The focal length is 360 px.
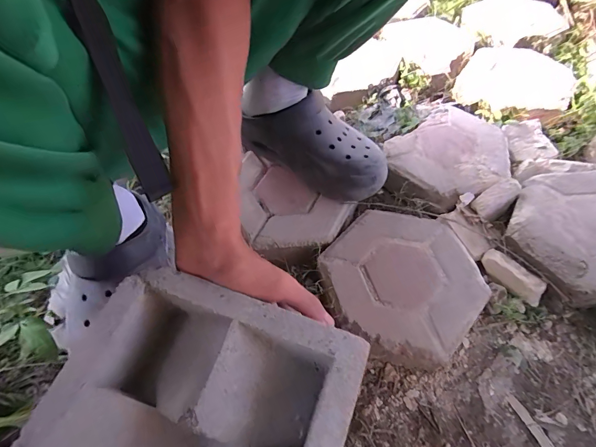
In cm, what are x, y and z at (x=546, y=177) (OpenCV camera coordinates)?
(37.9, -7.0, 53.7)

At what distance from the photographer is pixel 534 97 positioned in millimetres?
679

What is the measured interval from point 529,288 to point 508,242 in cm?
7.5

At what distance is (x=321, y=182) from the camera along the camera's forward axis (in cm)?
52.3

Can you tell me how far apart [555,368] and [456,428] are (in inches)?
5.94

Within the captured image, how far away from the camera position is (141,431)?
0.863ft

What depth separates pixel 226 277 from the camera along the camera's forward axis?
279 mm

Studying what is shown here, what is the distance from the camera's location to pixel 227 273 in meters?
0.28

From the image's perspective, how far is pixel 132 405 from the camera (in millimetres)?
263

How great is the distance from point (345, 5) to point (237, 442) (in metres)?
0.38

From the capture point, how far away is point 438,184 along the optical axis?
0.54 meters

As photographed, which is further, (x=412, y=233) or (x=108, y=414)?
(x=412, y=233)

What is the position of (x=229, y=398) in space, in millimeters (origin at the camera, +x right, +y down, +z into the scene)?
(-50, 127, 254)

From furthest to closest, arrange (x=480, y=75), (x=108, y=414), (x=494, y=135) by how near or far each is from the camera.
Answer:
1. (x=480, y=75)
2. (x=494, y=135)
3. (x=108, y=414)

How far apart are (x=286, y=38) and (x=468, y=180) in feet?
1.09

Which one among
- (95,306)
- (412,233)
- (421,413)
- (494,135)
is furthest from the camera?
(494,135)

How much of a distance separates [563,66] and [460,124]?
0.939ft

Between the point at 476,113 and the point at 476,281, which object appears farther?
the point at 476,113

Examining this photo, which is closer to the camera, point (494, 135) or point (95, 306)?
point (95, 306)

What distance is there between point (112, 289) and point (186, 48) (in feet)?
0.82

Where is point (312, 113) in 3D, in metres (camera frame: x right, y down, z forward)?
(0.021, -0.155, 0.504)

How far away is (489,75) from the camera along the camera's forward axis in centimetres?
74.3

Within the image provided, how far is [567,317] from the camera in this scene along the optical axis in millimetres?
463
